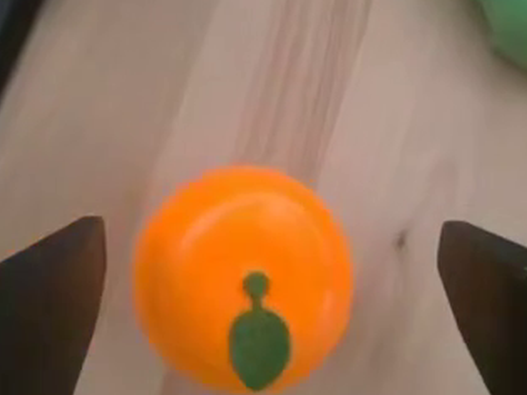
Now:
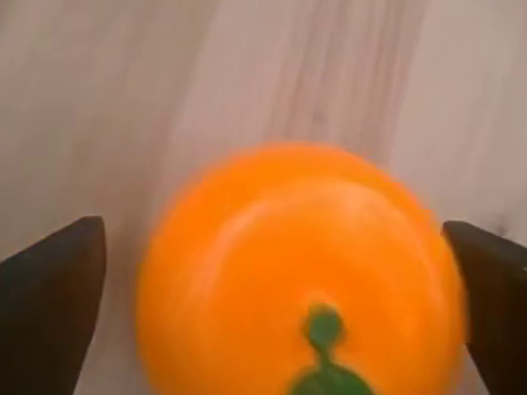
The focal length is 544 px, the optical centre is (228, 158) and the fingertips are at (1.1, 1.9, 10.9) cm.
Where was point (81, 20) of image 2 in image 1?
[94, 71]
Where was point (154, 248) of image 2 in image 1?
[145, 236]
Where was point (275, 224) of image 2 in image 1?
[228, 221]
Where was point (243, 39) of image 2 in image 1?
[215, 88]
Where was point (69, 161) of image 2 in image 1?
[84, 170]
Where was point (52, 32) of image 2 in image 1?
[73, 79]
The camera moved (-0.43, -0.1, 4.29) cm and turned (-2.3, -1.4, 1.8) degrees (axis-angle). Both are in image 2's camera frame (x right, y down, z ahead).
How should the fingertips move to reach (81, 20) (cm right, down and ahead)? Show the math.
In image 1: (94, 71)
Lens distortion: small
Without the rotation = (94, 71) rotated by (2.3, 1.4, -1.8) degrees = (104, 53)
Parallax in y = 53 - 20 = 33 px
Pixels from centre = 53 - 158 = -105 px
Depth = (focal length · move down - pixels from centre · move ahead) / parallax = (544 · (-0.1) - (-105) · 4.29) / 33 = (-54.4 - (-450.45)) / 33 = 396.05 / 33 = 12.0 cm
Right of the camera = (x - centre x) · depth / focal length = (81 - 228) · 12.0 / 544 = -3.2 cm
Down from the camera = (y - centre y) · depth / focal length = (20 - 158) · 12.0 / 544 = -3.0 cm
Offset = (right, down, depth) - fingertips = (-3.2, -3.0, 12.0) - (1.1, 1.9, 10.9) = (-4.3, -4.9, 1.1) cm
Would the fingertips close on that exact spot? no
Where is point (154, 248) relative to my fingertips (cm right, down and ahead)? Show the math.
In image 1: (145, 236)
Lens distortion: small
Without the rotation = (145, 236) rotated by (2.3, 1.4, -1.8) degrees = (161, 216)
Parallax in y = 216 - 248 = -32 px
Pixels from centre = 216 - 158 = 58 px
Depth = (focal length · move down - pixels from centre · move ahead) / parallax = (544 · (-0.1) - 58 · 4.29) / (-32) = (-54.4 - 248.82) / (-32) = -303.22 / (-32) = 9.5 cm
Right of the camera = (x - centre x) · depth / focal length = (154 - 228) · 9.5 / 544 = -1.3 cm
Down from the camera = (y - centre y) · depth / focal length = (248 - 158) · 9.5 / 544 = 1.6 cm
Offset = (right, down, depth) - fingertips = (-1.3, 1.6, 9.5) - (1.1, 1.9, 10.9) = (-2.4, -0.3, -1.4) cm
Would the fingertips close on that exact spot? maybe
